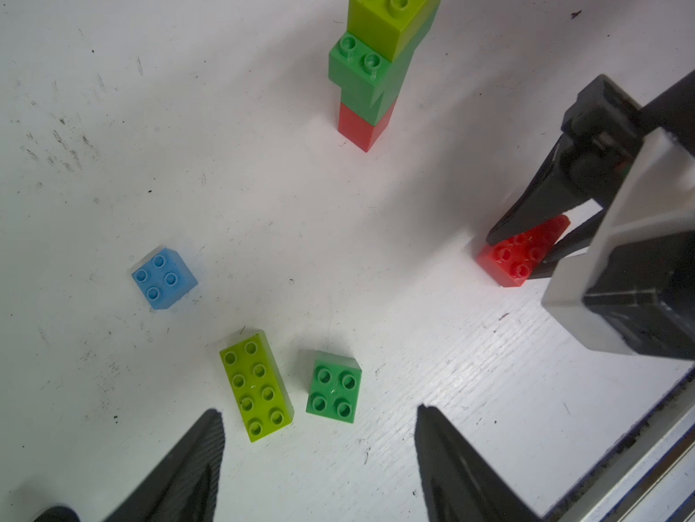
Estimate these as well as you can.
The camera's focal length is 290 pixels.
* **the lime oblong brick @ x=256, y=386 width, estimated:** 36 millimetres
* **greater camera distance (the blue brick @ x=163, y=277, the green square brick @ x=334, y=389):** The blue brick
